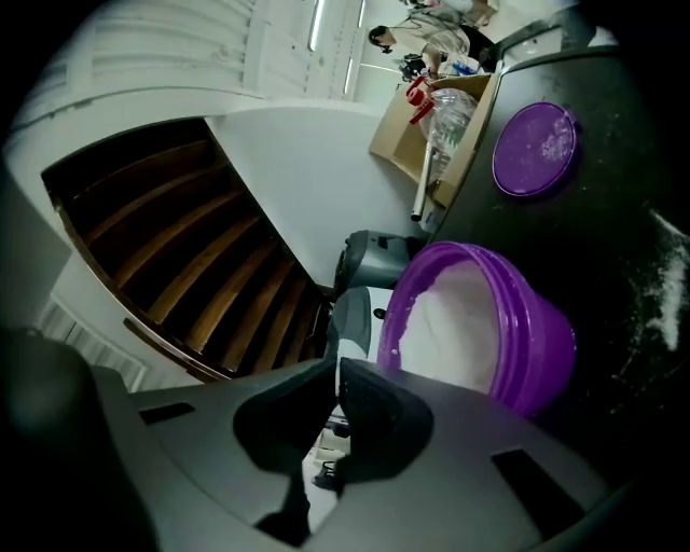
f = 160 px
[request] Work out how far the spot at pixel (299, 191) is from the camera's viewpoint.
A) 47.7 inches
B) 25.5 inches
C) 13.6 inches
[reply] A
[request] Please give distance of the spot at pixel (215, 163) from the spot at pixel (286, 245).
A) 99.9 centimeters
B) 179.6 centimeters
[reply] A
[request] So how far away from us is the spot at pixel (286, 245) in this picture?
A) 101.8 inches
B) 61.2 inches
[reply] B
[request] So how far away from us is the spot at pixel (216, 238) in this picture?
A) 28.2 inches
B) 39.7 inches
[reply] B
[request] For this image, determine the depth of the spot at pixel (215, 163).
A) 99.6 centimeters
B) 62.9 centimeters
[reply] A
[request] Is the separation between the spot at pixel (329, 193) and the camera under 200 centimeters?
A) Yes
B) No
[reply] A
